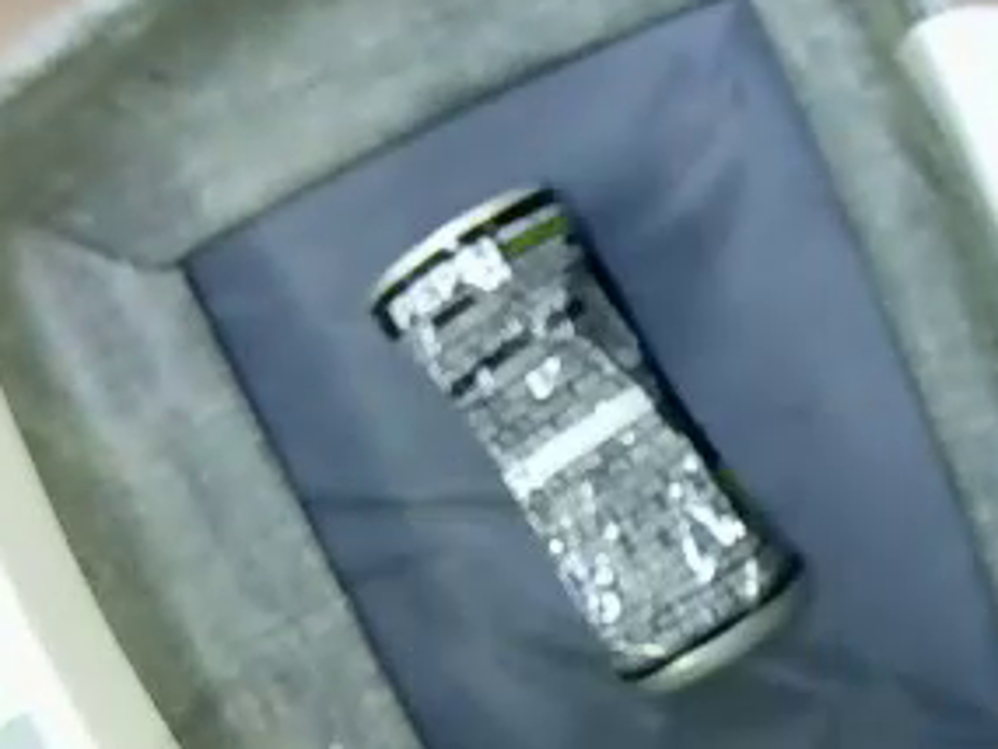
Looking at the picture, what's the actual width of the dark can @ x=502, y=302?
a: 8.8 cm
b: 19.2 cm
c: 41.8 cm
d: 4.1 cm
d
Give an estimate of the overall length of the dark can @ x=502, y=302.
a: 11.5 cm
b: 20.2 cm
a
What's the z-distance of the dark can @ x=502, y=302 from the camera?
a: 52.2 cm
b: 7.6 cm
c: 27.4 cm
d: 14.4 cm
c
